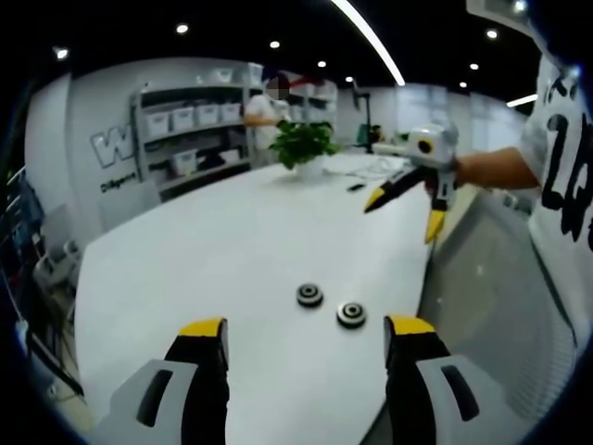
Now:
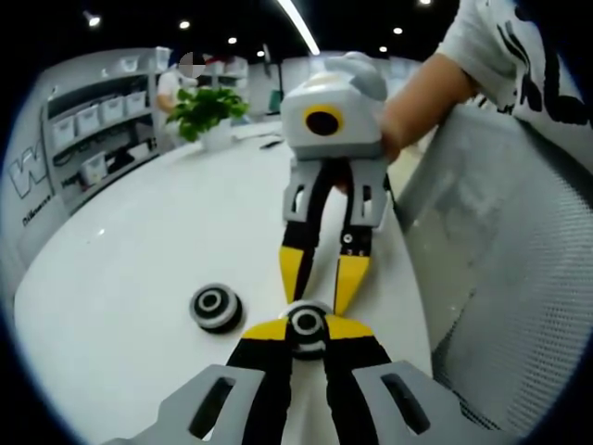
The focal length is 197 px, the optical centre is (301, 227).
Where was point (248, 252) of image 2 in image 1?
[331, 271]
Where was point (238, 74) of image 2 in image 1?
[328, 97]
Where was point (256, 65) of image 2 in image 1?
[345, 90]
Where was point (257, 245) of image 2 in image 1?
[336, 267]
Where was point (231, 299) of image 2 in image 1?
[319, 291]
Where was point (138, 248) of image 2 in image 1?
[253, 251]
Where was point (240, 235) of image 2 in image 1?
[327, 260]
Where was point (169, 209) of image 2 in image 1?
[275, 228]
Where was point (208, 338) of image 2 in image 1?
[300, 308]
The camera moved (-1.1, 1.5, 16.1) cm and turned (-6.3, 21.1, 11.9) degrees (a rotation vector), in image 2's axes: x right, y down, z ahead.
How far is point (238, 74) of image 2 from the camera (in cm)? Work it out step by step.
Match in image 1: (328, 97)
Lens distortion: too large to triangulate
Estimated depth: about 302.7 cm
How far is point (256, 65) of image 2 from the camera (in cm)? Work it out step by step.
Match in image 1: (345, 90)
Lens distortion: too large to triangulate
Estimated depth: about 333.5 cm
